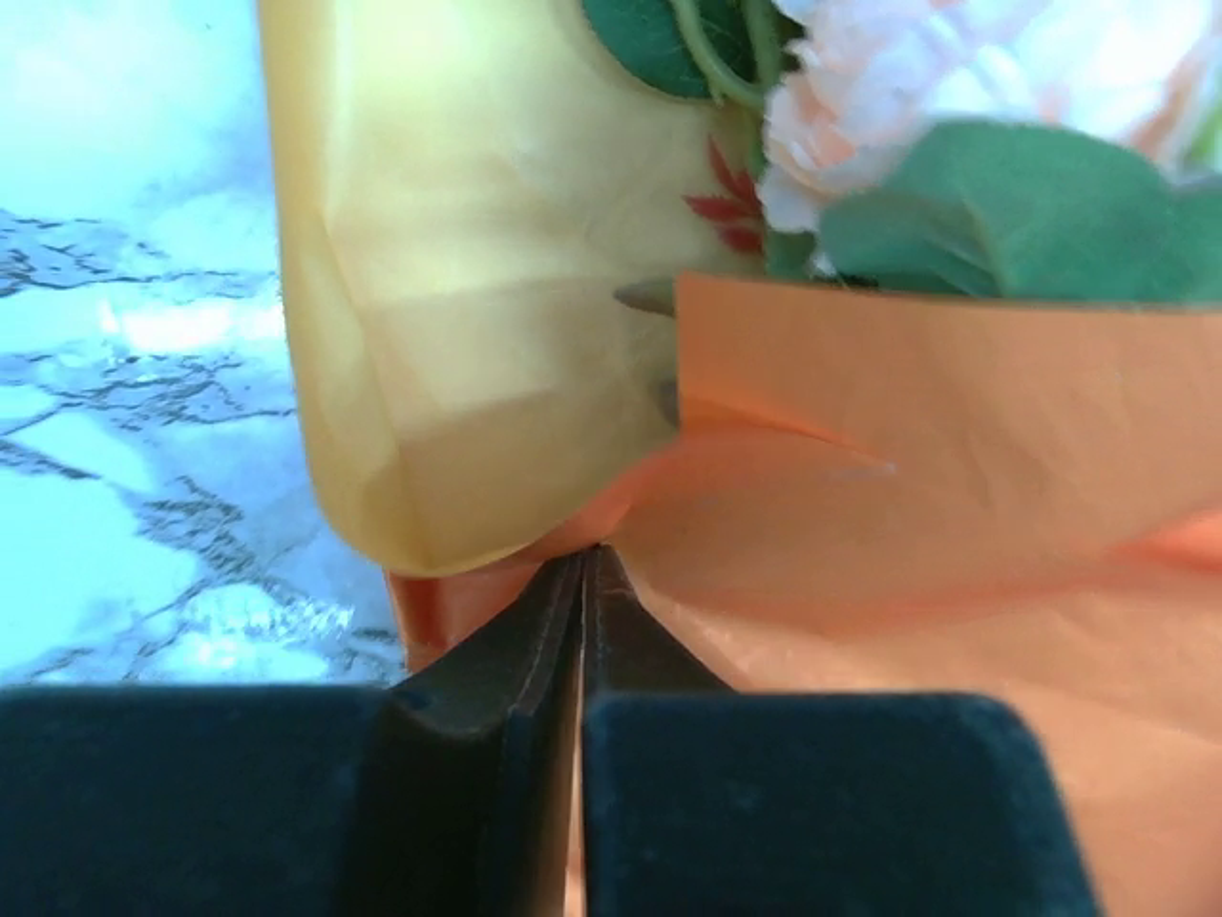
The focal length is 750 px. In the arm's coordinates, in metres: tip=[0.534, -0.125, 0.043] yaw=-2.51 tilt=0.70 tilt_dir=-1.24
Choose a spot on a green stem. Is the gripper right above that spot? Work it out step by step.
Green stem: pixel (728, 85)
Going straight down, the gripper lands at: (568, 536)
Error right in the image: about 0.026 m
Error up in the image: about 0.089 m
Image right, in the arm's axes = (cos(yaw), sin(yaw)) = (cos(-2.51), sin(-2.51)) = (-0.807, -0.590)
Image up, in the arm's axes = (-sin(yaw), cos(yaw)) = (0.590, -0.807)
Move = error right * image right + error up * image up = 0.026 * (-0.807, -0.590) + 0.089 * (0.590, -0.807) = (0.032, -0.087) m
Target = tip + move = (0.534, -0.125) + (0.032, -0.087) = (0.566, -0.212) m
Distance to move = sqrt(0.032^2 + (-0.087)^2) = 0.093 m
Lined up (within 0.02 m)? 0.093 >= 0.02, so no
